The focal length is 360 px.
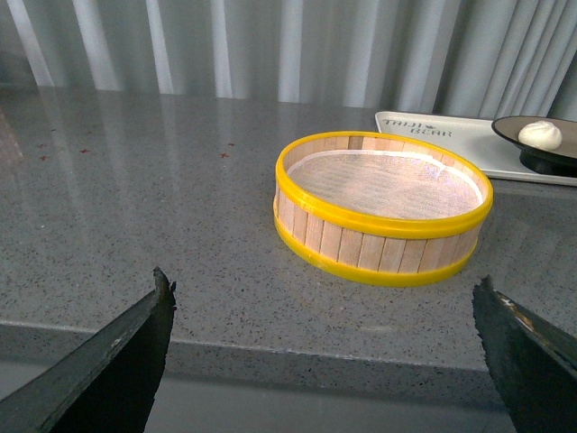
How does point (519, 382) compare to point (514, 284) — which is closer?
point (519, 382)

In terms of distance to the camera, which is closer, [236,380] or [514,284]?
[236,380]

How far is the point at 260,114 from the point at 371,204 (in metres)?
0.435

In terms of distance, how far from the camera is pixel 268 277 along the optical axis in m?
0.317

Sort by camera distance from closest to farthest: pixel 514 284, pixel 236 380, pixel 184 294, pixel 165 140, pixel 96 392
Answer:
1. pixel 96 392
2. pixel 236 380
3. pixel 184 294
4. pixel 514 284
5. pixel 165 140

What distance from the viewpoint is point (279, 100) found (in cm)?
82.5

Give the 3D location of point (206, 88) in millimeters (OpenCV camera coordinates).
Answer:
(-189, -309, 833)

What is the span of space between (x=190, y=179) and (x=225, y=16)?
440 mm

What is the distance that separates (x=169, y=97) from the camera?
2.647ft

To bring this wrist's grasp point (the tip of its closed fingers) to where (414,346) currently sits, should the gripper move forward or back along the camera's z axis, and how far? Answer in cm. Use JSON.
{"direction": "forward", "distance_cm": 16.1}

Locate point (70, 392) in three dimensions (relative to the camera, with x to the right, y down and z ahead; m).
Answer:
(-0.037, 0.029, 0.061)

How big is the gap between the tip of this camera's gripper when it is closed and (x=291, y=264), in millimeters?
233

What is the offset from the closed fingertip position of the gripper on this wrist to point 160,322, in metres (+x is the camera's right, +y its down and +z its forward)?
(-0.040, 0.003, -0.013)

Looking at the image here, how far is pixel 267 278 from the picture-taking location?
31.7 centimetres

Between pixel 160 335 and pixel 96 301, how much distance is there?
0.763 ft

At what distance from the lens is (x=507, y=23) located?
2.211 feet

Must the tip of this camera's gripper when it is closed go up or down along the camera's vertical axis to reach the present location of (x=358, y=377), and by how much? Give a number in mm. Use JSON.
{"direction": "down", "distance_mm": 91}

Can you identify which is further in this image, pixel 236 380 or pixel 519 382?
pixel 236 380

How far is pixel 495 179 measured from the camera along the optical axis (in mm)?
522

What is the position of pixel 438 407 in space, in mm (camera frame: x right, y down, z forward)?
(113, 139, 268)

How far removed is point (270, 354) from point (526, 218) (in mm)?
361

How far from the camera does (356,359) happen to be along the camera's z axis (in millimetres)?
252

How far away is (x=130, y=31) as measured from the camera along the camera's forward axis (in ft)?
2.592

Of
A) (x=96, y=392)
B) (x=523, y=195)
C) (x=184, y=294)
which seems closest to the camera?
(x=96, y=392)

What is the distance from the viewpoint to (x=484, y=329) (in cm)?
9.4

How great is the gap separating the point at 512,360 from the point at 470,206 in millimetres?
304

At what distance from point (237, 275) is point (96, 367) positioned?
0.252 metres
